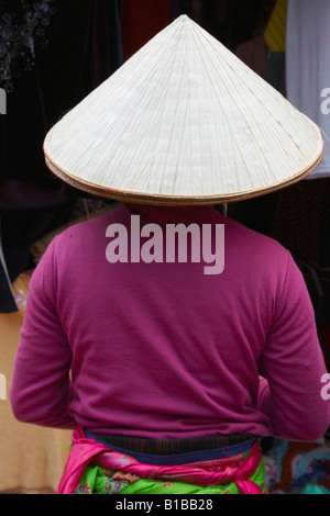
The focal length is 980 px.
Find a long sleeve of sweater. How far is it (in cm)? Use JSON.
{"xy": [43, 357], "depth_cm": 158.5}
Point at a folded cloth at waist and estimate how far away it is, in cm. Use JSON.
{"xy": [161, 477], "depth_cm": 154.3}
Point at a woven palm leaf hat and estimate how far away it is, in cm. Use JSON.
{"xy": [183, 127], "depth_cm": 142.2}
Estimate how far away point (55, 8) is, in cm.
204.8
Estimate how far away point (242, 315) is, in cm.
148.8
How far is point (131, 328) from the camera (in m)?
1.498
